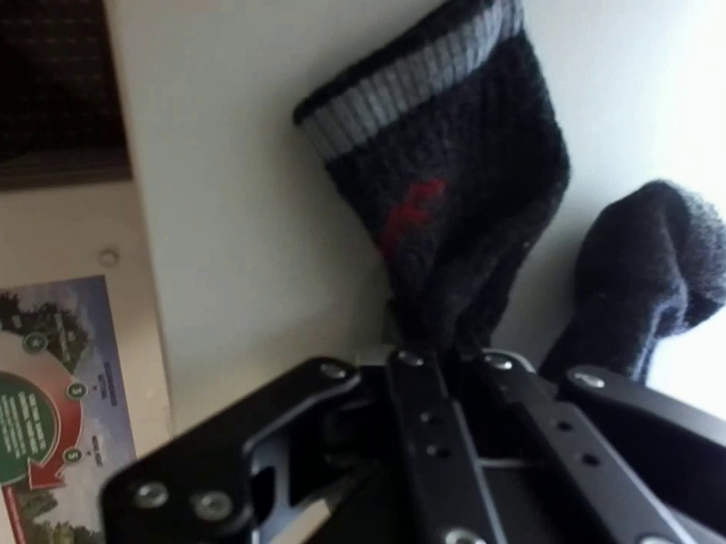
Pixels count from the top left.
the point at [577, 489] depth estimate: 8.3 cm.
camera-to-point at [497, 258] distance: 15.4 cm.
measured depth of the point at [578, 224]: 17.4 cm.
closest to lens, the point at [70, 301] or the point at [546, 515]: The point at [546, 515].
